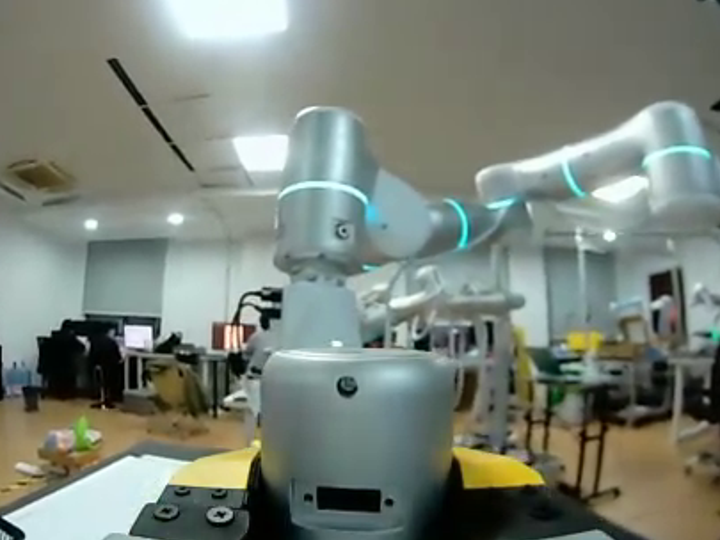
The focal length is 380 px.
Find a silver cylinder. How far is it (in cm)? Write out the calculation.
Location: (331, 169)
Opposite edges: (284, 185), (368, 200)
Size in the image = √((368 - 284)² + (200 - 185)²) = 85 px
Physical size ≈ 9.1 cm
Depth = focal length · physical size / size in the image = 380 · 9.1 / 85 = 40.7 cm
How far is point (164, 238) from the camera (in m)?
4.846
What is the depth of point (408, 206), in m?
0.470
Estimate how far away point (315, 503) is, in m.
0.073
